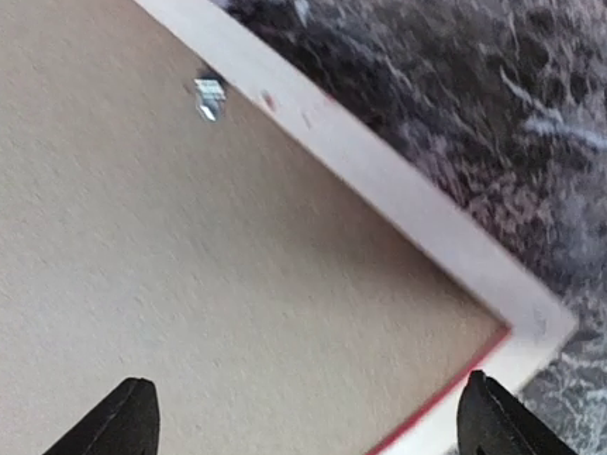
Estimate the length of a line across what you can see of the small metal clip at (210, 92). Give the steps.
Real size ≈ 1.8 cm
Edges: (208, 69), (213, 121)
Size in the image = √((213 - 208)² + (121 - 69)²) = 52 px
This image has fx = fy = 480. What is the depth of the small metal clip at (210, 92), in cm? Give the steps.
Distance from the camera = focal length · real size / size in the image = 480 · 1.8 / 52 = 16.6 cm
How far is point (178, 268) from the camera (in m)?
0.165
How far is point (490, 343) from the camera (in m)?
0.147
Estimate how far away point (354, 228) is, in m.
0.155
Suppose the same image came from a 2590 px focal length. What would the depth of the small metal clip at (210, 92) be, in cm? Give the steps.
Distance from the camera = focal length · real size / size in the image = 2590 · 1.8 / 52 = 89.7 cm
